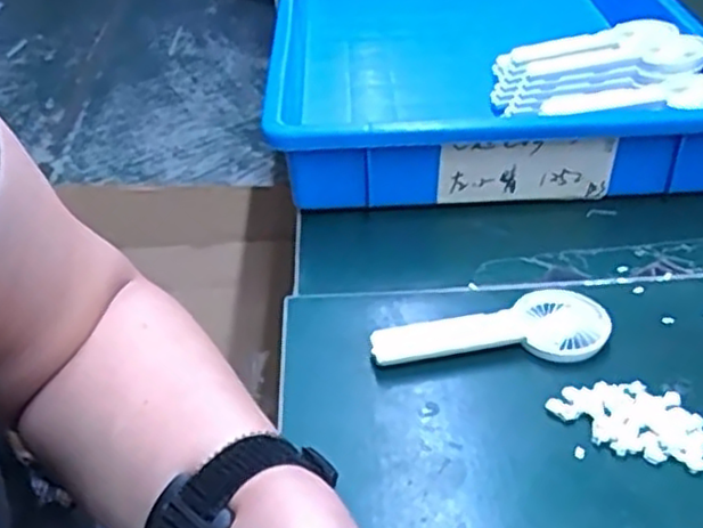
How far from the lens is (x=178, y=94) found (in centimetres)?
274.7

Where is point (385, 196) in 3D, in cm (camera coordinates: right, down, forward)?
(2.6, -5.0, 59.9)

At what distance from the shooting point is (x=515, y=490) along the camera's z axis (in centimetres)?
40.2

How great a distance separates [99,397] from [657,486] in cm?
27.5

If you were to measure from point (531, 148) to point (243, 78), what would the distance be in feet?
7.460

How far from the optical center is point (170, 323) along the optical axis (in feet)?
1.151

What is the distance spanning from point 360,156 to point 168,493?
33.3 cm

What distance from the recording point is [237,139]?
8.035 ft

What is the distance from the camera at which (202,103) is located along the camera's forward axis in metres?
2.682

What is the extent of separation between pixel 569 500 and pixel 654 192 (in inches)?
11.80

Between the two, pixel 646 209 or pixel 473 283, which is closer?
pixel 473 283

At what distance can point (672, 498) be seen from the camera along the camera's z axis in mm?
396

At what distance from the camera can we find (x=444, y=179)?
591 mm

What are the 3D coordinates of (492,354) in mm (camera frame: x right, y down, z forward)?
(85, 54, 477)

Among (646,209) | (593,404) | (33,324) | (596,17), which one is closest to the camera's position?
(33,324)

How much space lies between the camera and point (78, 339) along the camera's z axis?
0.333m

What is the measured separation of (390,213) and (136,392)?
330 millimetres

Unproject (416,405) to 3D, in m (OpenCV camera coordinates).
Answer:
(0.037, 0.080, 0.450)

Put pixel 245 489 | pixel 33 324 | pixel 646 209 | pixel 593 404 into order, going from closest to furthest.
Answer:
pixel 245 489, pixel 33 324, pixel 593 404, pixel 646 209

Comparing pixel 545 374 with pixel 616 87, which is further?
pixel 616 87

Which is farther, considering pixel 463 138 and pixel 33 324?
pixel 463 138

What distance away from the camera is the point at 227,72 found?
9.073 ft
